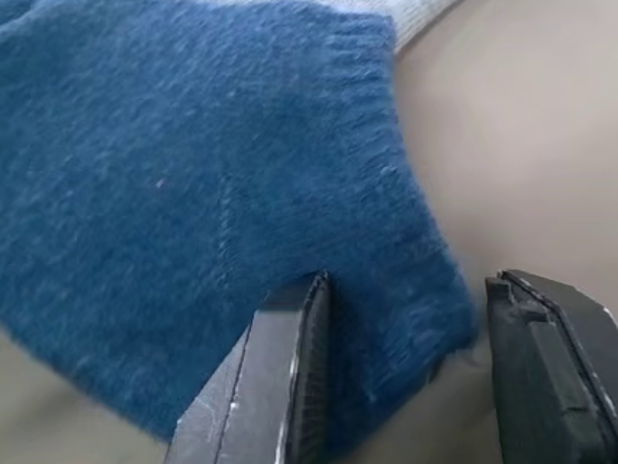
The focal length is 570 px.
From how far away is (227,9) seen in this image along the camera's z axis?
12.0 cm

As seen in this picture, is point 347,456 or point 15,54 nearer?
point 347,456

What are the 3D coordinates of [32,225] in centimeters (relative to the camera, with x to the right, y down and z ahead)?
(-5.0, -0.1, 10.7)

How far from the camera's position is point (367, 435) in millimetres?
90

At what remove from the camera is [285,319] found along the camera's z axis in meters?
0.077

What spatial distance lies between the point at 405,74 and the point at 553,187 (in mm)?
45

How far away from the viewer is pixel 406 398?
0.092 meters

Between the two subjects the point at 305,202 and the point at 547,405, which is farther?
the point at 305,202

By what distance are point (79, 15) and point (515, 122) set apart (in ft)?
0.313

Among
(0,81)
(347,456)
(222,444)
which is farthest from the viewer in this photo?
(0,81)

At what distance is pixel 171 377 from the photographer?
0.316 feet

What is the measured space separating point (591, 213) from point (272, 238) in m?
0.060

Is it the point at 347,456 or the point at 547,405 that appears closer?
the point at 547,405

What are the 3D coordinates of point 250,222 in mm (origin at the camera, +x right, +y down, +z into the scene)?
(-10, -2, 101)

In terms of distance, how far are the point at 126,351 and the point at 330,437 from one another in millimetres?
37

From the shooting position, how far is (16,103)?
11.8 centimetres

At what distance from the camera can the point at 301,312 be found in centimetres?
7.9

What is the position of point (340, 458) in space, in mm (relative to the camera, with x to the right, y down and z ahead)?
(5, 36, 90)

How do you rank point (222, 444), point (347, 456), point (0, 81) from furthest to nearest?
point (0, 81) → point (347, 456) → point (222, 444)

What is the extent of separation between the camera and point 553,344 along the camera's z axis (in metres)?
0.069

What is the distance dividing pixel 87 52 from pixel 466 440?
0.344ft

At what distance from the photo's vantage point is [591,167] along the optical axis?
0.361 ft

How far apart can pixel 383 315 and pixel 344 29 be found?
0.058 metres
